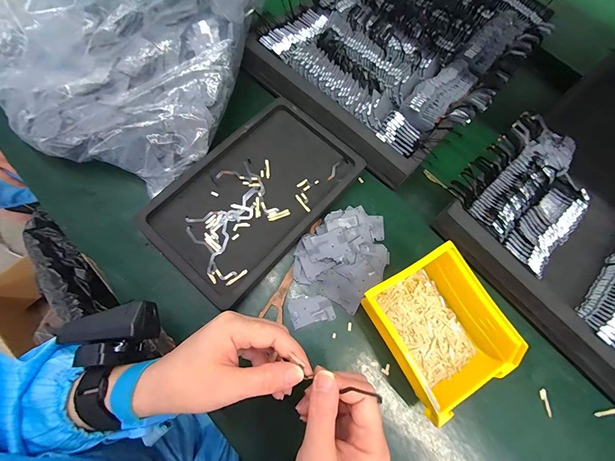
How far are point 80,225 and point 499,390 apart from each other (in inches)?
20.86

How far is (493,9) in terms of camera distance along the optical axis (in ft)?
1.455

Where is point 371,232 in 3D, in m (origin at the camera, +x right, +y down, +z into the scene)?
(0.078, 0.002, 0.357)

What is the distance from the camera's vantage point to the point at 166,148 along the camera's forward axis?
35.1cm

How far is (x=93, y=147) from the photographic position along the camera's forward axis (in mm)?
353

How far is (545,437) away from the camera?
310 mm

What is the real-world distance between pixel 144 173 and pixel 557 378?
53.5 cm

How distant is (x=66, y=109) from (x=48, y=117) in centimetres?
2.0

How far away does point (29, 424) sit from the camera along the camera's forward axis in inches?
8.96

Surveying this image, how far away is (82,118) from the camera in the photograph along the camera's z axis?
0.348 metres

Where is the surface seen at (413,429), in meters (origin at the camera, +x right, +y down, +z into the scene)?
(0.110, 0.205, 0.307)

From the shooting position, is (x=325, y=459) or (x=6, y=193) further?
(x=6, y=193)

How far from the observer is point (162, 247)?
13.56 inches

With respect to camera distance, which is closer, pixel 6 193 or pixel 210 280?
pixel 210 280

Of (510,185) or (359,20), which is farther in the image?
(359,20)

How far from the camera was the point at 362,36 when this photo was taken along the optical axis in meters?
0.417

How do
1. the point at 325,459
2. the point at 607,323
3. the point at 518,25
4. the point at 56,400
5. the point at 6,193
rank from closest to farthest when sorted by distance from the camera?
1. the point at 325,459
2. the point at 56,400
3. the point at 607,323
4. the point at 518,25
5. the point at 6,193

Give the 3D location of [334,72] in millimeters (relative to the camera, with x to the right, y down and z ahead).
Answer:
(36, -209, 386)

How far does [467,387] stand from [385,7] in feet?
1.687

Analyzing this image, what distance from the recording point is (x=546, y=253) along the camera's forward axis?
1.019 ft

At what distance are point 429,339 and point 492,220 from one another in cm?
14.7

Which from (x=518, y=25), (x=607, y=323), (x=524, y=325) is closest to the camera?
(x=607, y=323)

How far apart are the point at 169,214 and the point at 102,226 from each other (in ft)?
0.301
